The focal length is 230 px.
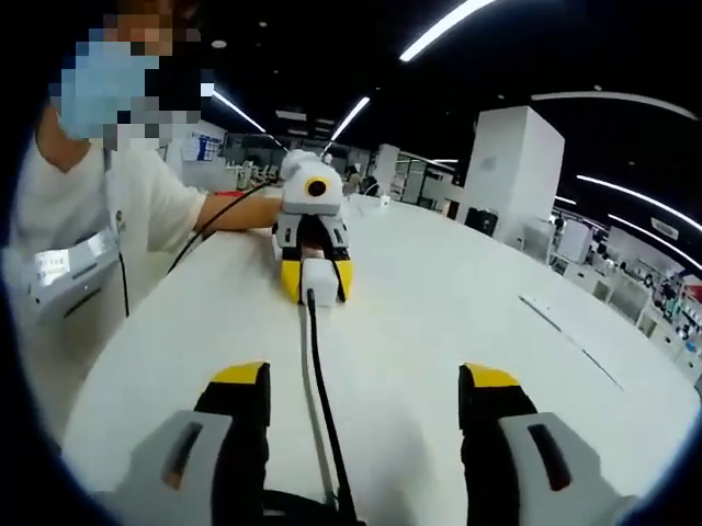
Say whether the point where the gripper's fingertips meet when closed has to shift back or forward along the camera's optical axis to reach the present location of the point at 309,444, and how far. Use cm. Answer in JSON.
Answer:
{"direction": "back", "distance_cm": 2.7}

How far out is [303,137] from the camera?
5717mm

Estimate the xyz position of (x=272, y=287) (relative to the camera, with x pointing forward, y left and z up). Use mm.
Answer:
(255, 106, -24)

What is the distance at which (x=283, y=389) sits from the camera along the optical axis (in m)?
0.133

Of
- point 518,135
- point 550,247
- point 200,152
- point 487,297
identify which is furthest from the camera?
point 200,152

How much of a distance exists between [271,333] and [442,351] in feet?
0.526

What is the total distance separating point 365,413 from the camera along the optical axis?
0.130 metres

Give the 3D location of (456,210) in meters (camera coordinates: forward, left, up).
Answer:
(3.518, -1.524, 0.926)

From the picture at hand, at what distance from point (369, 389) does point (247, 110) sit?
259.17 inches

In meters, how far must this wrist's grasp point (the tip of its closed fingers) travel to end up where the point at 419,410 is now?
0.054

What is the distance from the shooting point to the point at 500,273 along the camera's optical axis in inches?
20.27

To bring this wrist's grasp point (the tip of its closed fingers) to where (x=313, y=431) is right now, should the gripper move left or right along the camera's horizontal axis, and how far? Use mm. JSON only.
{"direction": "left", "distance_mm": 41}

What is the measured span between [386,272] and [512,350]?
0.736 feet

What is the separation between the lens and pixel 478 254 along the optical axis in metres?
0.655

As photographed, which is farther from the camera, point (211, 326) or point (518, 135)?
point (518, 135)

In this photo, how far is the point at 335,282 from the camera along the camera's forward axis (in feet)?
0.761

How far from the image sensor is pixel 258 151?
5.319 meters

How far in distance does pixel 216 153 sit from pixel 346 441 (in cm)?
700.5

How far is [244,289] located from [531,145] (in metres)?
3.379

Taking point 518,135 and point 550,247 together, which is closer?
point 550,247

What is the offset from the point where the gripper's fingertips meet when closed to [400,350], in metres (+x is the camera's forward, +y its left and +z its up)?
(0.072, -0.022, -0.020)

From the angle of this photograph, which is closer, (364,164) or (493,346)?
(493,346)

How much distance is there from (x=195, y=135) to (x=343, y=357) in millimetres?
6563

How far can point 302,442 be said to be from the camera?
10.0cm

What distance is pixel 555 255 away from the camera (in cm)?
179.3

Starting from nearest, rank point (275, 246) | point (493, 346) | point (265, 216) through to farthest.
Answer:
point (493, 346)
point (275, 246)
point (265, 216)

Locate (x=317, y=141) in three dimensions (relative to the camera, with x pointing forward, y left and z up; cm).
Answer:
(579.3, 131.1, 355.6)
